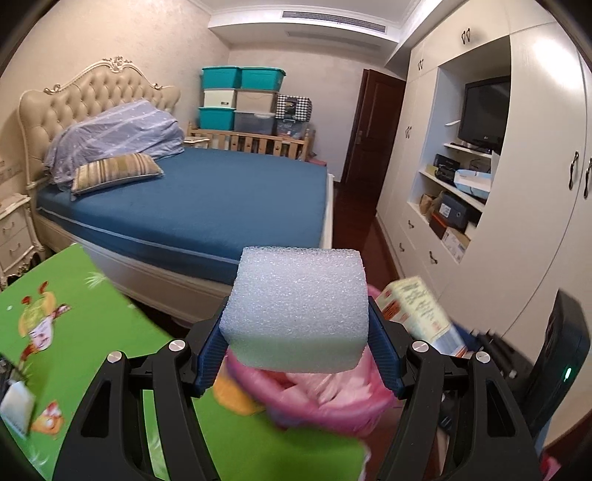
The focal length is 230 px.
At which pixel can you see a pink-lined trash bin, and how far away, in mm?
(326, 406), 162 mm

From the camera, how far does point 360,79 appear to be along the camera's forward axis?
2.894 meters

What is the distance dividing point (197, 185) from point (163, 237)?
432mm

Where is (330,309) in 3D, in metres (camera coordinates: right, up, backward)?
(0.014, -0.027, -0.094)

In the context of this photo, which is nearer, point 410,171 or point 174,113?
point 410,171

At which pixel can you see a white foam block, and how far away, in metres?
(298, 307), 0.096 metres

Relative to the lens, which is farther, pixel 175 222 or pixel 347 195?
pixel 347 195

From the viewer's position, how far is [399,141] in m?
2.156

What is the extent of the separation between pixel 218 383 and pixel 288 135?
302.7 centimetres

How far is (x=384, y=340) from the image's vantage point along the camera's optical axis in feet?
0.259

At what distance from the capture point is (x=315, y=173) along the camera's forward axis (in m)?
1.684

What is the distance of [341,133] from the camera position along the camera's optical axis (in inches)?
133.77

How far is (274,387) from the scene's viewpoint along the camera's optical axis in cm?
17.0

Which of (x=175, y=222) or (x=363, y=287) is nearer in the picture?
(x=363, y=287)

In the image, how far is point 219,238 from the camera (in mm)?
668

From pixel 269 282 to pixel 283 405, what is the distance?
130 mm

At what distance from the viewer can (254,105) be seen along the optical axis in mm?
2586

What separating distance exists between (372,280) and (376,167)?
93.75 inches

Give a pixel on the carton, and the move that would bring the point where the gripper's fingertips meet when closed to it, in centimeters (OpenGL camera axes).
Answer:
(418, 315), offset (10.3, -2.5, -3.9)

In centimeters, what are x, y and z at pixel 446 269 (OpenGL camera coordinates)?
(77.7, -13.0, -101.0)
